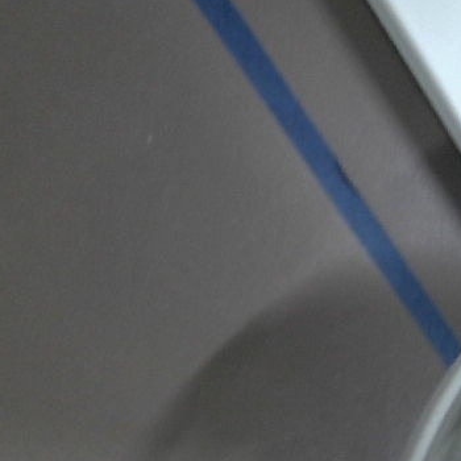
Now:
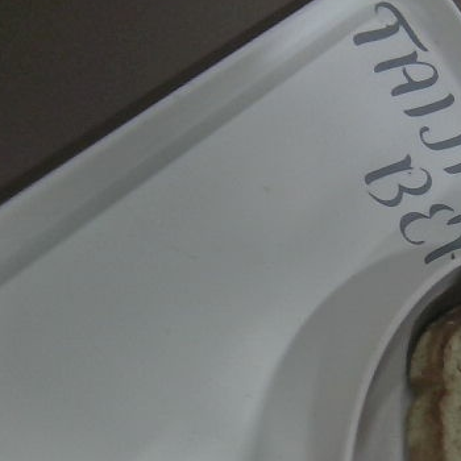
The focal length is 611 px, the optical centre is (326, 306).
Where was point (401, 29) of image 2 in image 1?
out of view
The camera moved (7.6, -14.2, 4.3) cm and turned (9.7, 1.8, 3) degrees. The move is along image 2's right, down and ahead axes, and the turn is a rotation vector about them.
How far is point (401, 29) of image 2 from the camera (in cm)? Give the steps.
In image 1: out of view, so can't triangulate
Depth by eye ~ 25.5 cm
